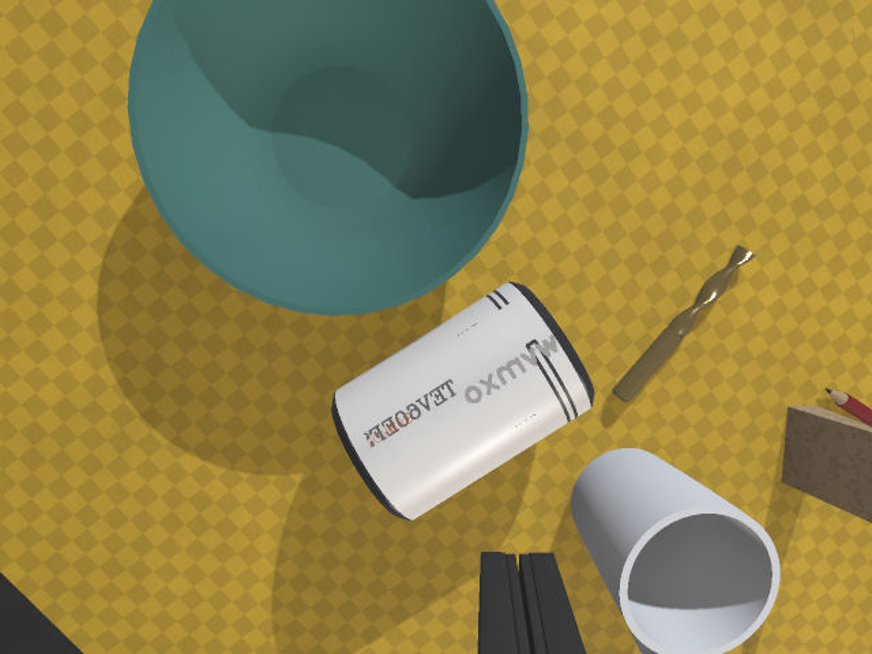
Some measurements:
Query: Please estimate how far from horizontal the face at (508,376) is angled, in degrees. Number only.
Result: 13
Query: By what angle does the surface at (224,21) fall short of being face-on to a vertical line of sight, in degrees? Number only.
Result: 52
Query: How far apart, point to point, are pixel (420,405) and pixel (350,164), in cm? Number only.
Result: 13
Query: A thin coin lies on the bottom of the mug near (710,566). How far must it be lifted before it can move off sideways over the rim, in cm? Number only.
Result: 8
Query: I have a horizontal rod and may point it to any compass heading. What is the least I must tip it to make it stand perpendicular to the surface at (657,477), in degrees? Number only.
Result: 4
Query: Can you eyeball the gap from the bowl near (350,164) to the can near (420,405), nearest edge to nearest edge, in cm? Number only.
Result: 2
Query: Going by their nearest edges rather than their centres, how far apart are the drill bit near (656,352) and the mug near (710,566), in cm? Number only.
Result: 3
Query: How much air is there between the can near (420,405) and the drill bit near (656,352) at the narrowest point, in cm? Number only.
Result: 3
